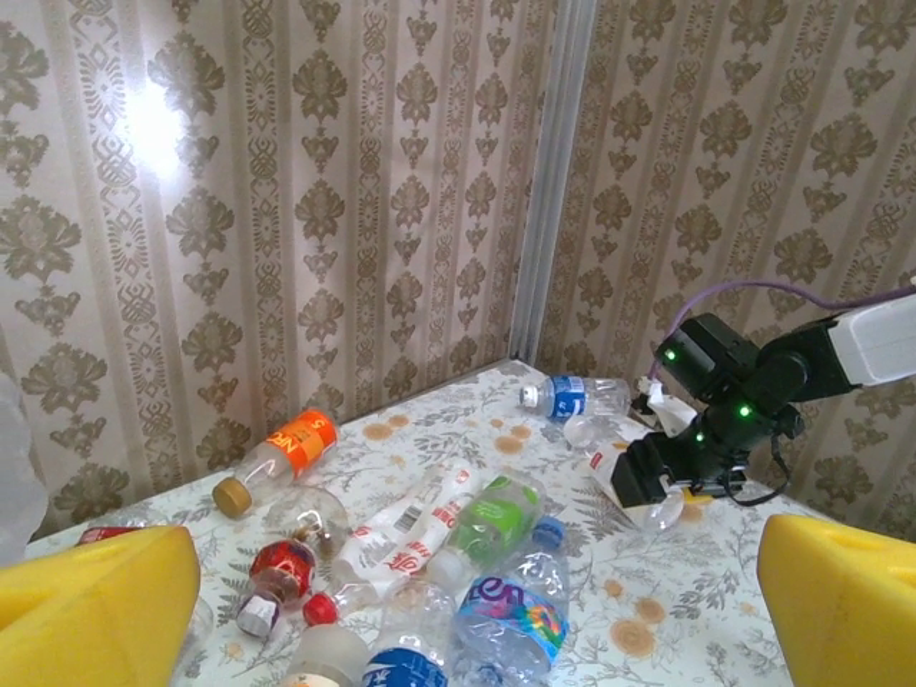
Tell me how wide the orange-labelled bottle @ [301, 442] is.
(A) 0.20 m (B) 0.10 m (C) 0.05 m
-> (C) 0.05 m
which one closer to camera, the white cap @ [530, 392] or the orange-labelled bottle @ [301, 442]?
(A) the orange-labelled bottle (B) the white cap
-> (A) the orange-labelled bottle
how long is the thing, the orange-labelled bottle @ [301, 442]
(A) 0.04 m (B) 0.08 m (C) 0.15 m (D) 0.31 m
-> (C) 0.15 m
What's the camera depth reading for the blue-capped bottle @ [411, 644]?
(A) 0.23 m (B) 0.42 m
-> (B) 0.42 m
